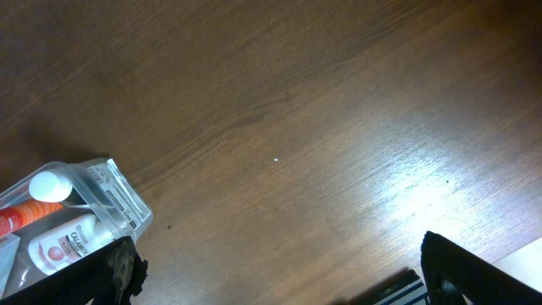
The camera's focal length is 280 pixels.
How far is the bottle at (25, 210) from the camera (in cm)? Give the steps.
Real size ≈ 2.4 cm
Edges: (22, 203), (31, 222)
Apparent size = √((31 - 22)² + (222 - 203)²) = 21 px
Distance from the camera = focal length · real size / apparent size = 280 · 2.4 / 21 = 32.0 cm
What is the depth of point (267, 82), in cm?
36.1
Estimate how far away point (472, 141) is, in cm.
38.2
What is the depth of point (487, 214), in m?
0.402
